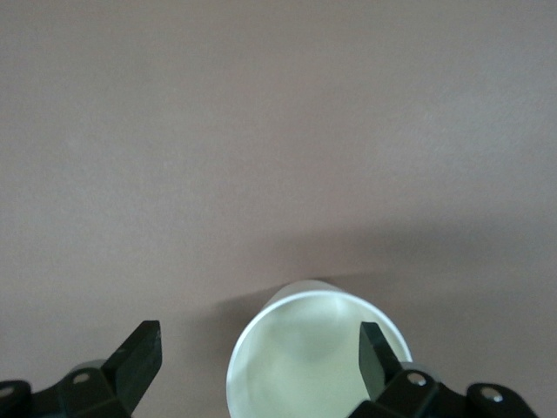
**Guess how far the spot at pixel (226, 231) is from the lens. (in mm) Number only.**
218

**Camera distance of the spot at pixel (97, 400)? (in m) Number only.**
0.091

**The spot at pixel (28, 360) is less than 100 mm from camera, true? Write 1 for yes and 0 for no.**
0

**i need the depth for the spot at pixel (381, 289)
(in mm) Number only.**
218

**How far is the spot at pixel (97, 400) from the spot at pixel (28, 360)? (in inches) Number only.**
6.8

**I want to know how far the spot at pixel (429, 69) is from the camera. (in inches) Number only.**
8.7

